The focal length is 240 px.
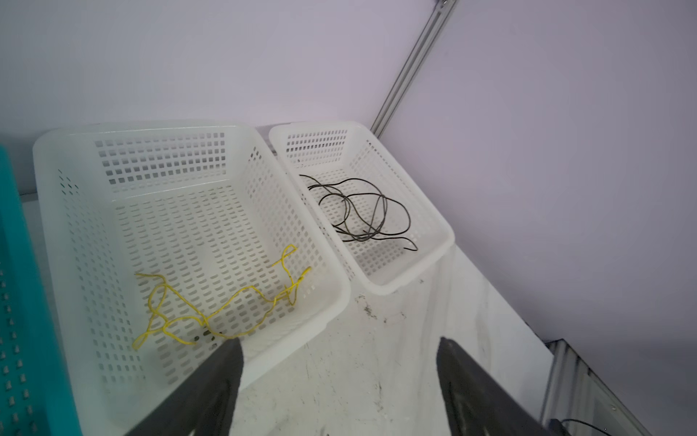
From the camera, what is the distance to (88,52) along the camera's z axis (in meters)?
0.28

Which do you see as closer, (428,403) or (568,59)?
(428,403)

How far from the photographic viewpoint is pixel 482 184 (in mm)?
640

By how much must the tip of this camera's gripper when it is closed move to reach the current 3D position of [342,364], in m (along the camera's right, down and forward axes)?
(0.001, 0.160, 0.277)

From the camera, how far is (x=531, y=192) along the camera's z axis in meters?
0.57

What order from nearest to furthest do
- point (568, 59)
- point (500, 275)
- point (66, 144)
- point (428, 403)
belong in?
point (66, 144) < point (428, 403) < point (568, 59) < point (500, 275)

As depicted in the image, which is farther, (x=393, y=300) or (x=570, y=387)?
(x=570, y=387)

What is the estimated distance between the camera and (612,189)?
1.555 ft

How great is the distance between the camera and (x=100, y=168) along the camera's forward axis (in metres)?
0.34

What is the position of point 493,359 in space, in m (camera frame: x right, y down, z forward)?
(0.301, 0.270, 0.488)

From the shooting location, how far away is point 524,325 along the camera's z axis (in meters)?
0.58

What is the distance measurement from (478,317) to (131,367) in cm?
59.2

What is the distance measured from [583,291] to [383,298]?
1.558 ft

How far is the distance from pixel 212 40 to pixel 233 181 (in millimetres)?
210

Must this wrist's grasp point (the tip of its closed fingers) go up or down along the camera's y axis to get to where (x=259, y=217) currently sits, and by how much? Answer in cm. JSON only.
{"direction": "up", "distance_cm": 4.6}

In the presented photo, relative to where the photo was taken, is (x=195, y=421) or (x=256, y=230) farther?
(x=256, y=230)

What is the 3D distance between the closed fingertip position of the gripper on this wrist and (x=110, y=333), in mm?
280

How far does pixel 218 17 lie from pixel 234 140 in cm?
16.5

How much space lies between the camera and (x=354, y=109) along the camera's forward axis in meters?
0.68

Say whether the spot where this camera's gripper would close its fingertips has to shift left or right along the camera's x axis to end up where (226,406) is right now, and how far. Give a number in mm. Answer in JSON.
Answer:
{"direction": "left", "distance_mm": 38}

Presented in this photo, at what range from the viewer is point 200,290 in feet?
1.13

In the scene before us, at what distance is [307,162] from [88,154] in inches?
13.79

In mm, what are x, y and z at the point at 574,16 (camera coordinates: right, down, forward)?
(424, -337, 446)

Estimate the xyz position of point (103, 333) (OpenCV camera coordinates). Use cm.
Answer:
(-22.8, 10.6, 23.4)

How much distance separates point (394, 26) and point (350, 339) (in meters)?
0.60

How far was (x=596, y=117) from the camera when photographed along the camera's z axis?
0.46m

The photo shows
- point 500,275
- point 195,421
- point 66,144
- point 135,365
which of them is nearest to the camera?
point 195,421
